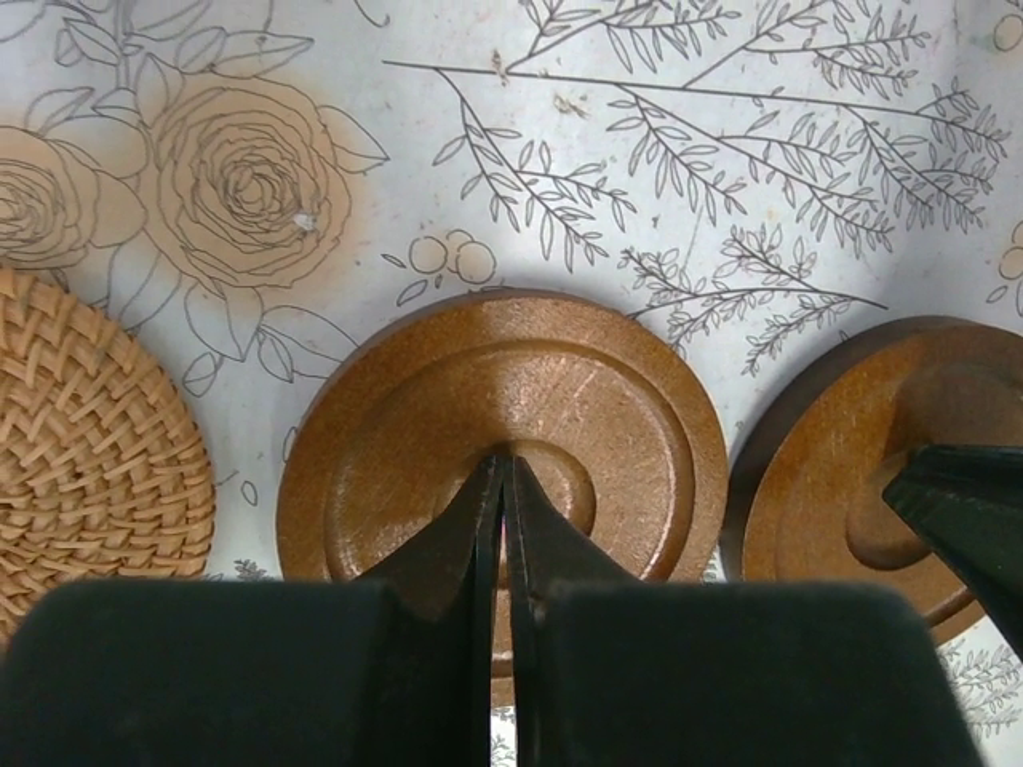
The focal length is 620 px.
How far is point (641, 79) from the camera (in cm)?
13.3
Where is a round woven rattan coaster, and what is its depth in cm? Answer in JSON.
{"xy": [104, 464], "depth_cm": 12.7}
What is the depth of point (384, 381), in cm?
13.1
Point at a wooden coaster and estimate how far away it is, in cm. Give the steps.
Pixel: (552, 379)
Opposite edges: (299, 436), (721, 436)
Size in pixels = 721 − 299 = 422 px
Real size ≈ 9.9 cm
Depth = focal length × real size / size in pixels = 620 × 9.9 / 422 = 14.5 cm
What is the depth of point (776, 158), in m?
0.14
